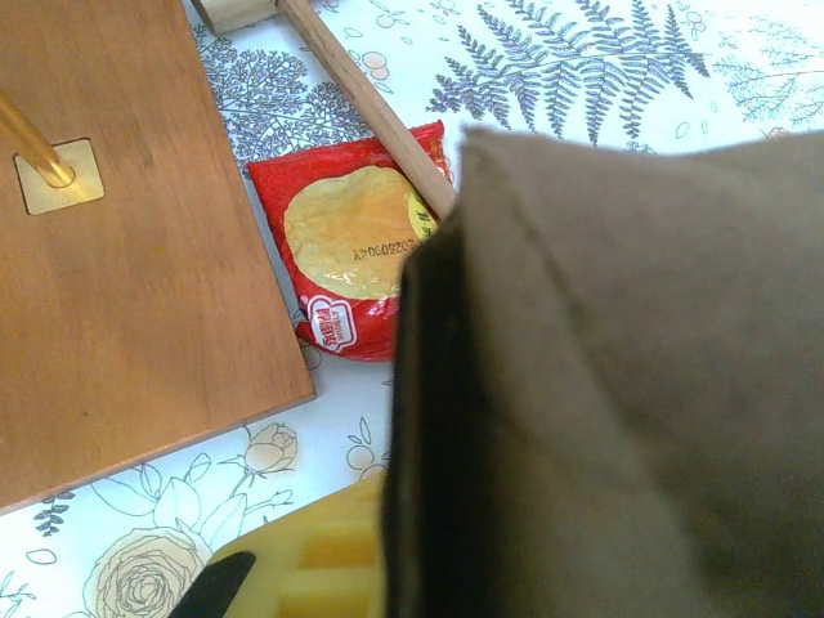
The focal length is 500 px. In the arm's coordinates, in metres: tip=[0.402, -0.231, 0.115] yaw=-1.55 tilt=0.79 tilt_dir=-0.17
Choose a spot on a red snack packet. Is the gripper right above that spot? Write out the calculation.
Red snack packet: pixel (348, 215)
Where the gripper would land: (382, 487)
Gap right in the image ≈ -0.014 m
Gap up in the image ≈ 0.095 m
Image right, in the arm's axes = (cos(yaw), sin(yaw)) = (cos(-1.55), sin(-1.55)) = (0.021, -1.000)
Image up, in the arm's axes = (-sin(yaw), cos(yaw)) = (1.000, 0.021)
Move = gap right · image right + gap up · image up = -0.014 · (0.021, -1.000) + 0.095 · (1.000, 0.021) = (0.095, 0.016) m
Target = tip + move = (0.402, -0.231) + (0.095, 0.016) = (0.497, -0.215) m
Distance to move = √(0.095² + 0.016²) = 0.096 m
Lined up (within 0.02 m)? 0.096 ≥ 0.02, so no
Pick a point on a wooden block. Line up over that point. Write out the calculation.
Wooden block: pixel (147, 340)
Where the gripper would land: (382, 487)
Gap right in the image ≈ -0.079 m
Gap up in the image ≈ 0.048 m
Image right, in the arm's axes = (cos(yaw), sin(yaw)) = (cos(-1.55), sin(-1.55)) = (0.021, -1.000)
Image up, in the arm's axes = (-sin(yaw), cos(yaw)) = (1.000, 0.021)
Move = gap right · image right + gap up · image up = -0.079 · (0.021, -1.000) + 0.048 · (1.000, 0.021) = (0.046, 0.080) m
Target = tip + move = (0.402, -0.231) + (0.046, 0.080) = (0.448, -0.151) m
Distance to move = √(0.046² + 0.080²) = 0.092 m
Lined up to begin with (within 0.02 m)? 0.092 ≥ 0.02, so no
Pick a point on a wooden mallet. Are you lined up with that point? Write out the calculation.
Wooden mallet: pixel (339, 63)
Where the gripper would land: (382, 487)
Gap right in the image ≈ -0.020 m
Gap up in the image ≈ 0.164 m
Image right, in the arm's axes = (cos(yaw), sin(yaw)) = (cos(-1.55), sin(-1.55)) = (0.021, -1.000)
Image up, in the arm's axes = (-sin(yaw), cos(yaw)) = (1.000, 0.021)
Move = gap right · image right + gap up · image up = -0.020 · (0.021, -1.000) + 0.164 · (1.000, 0.021) = (0.164, 0.023) m
Target = tip + move = (0.402, -0.231) + (0.164, 0.023) = (0.566, -0.208) m
Distance to move = √(0.164² + 0.023²) = 0.166 m
Lined up (within 0.02 m)? 0.166 ≥ 0.02, so no
